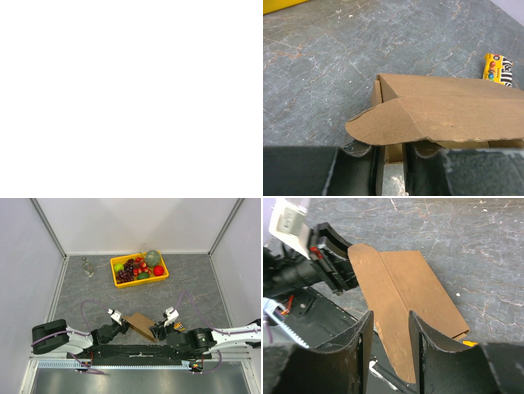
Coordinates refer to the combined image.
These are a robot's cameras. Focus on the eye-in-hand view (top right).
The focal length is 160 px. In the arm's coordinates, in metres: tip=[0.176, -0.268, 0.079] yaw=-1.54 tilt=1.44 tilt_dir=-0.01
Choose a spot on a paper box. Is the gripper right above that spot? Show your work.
Paper box: at (459, 110)
Spot straight below the gripper: (393, 119)
Error right in the picture ~ 0.031 m
Error up in the picture ~ -0.015 m, ignoring height (the point only appears above the landing spot because of the viewpoint)
Picture right, in the arm's axes = (cos(yaw), sin(yaw)) = (cos(-1.54), sin(-1.54)) = (0.031, -1.000)
Picture up, in the arm's axes = (-sin(yaw), cos(yaw)) = (1.000, 0.031)
Move = error right * picture right + error up * picture up = 0.031 * (0.031, -1.000) + (-0.015) * (1.000, 0.031) = (-0.014, -0.031) m
New position = tip + move = (0.176, -0.268) + (-0.014, -0.031) = (0.162, -0.299) m
Length of the move = sqrt((-0.014)**2 + (-0.031)**2) = 0.034 m
Lined up (within 0.02 m)? 0.034 >= 0.02, so no
